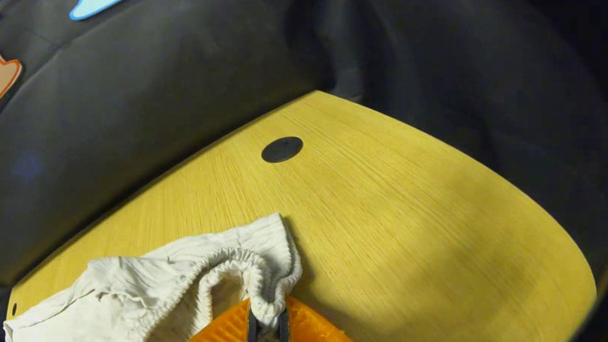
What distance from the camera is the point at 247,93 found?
35.6 centimetres

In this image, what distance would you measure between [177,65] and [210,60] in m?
0.048

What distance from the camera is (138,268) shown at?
168 millimetres

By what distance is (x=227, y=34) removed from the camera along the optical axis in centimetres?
28.3

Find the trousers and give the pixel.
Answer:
(120, 313)

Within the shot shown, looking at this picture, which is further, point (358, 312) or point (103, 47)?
point (103, 47)

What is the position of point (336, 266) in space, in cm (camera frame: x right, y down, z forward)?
(2.5, 7.6, 16.0)

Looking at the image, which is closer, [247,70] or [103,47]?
[103,47]

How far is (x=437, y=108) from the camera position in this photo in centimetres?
41.6

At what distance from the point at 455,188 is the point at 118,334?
34.1cm

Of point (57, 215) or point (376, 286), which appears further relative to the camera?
point (57, 215)

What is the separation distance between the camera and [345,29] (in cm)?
36.5

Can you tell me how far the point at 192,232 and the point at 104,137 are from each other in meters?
0.212

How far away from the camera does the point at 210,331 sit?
0.082 meters

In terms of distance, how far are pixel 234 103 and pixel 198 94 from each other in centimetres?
6.0

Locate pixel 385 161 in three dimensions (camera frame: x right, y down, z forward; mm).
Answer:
(83, -12, 237)

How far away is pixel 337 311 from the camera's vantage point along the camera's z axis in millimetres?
132

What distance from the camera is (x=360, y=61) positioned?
41.5 centimetres

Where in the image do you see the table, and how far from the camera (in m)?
[422, 222], 0.170 m
